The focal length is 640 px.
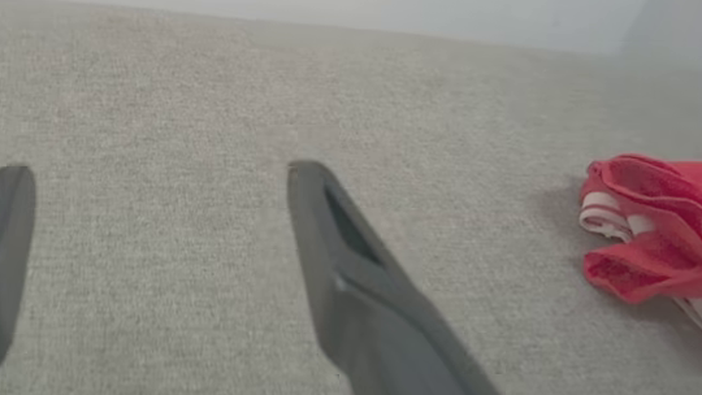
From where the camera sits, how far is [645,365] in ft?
0.909

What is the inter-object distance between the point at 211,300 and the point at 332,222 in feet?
0.461

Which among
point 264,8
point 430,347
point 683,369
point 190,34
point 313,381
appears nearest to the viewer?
point 430,347

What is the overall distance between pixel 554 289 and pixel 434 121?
4.25 inches

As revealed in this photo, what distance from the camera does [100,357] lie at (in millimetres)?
195

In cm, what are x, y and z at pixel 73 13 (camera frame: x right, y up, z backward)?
(-16.6, 11.0, -35.5)

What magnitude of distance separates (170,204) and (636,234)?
0.192 metres

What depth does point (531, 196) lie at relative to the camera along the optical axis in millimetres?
333

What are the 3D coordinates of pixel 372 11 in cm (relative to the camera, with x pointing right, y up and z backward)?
(2.5, 19.3, -67.2)

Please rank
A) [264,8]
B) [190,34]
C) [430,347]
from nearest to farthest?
[430,347] < [190,34] < [264,8]

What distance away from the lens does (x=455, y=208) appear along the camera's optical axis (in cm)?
30.7

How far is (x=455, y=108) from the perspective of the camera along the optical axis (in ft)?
1.248

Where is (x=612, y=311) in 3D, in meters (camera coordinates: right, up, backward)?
(0.097, -0.041, -0.293)

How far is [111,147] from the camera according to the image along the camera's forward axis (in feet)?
0.858

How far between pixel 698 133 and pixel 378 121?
22.7cm

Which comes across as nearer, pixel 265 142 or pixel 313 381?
pixel 313 381

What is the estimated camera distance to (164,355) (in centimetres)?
20.3

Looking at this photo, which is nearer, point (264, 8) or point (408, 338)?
point (408, 338)

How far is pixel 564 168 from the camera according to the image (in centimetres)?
36.4

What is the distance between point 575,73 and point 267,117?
0.863 feet

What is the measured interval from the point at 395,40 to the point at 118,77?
0.686 ft

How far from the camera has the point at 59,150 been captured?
250mm

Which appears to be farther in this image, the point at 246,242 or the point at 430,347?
the point at 246,242
